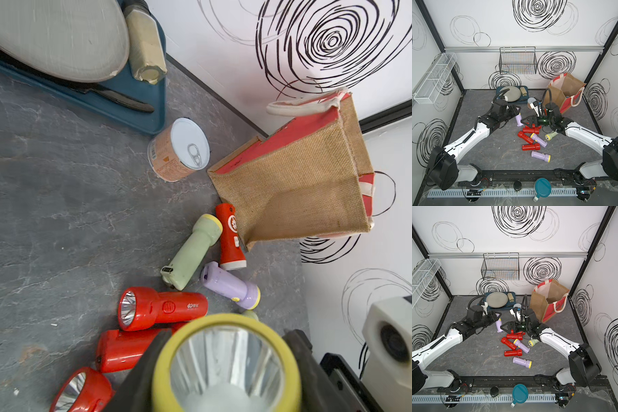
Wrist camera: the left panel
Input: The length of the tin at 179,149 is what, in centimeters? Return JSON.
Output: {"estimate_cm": 9.6}
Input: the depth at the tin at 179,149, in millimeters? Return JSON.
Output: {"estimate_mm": 327}
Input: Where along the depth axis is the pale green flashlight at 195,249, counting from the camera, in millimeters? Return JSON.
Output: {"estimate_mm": 348}
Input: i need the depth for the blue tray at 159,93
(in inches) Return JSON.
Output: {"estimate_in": 15.4}
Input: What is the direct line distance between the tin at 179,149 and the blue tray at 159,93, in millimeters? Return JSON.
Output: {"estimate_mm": 132}
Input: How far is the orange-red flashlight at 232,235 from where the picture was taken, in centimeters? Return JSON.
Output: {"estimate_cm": 41.9}
